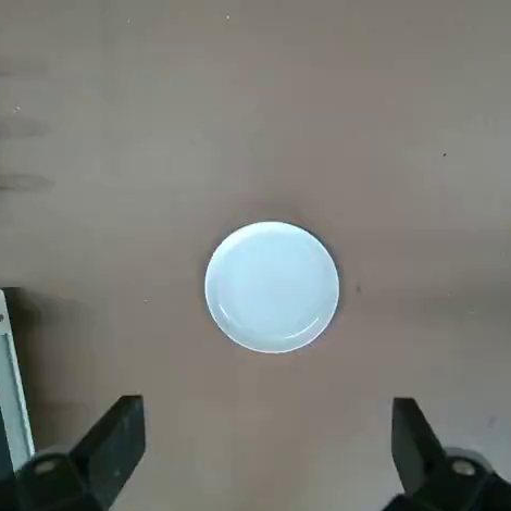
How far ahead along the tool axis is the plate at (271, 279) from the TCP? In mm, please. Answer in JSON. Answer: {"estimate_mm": 432}
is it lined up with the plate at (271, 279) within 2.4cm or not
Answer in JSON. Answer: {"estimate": false}
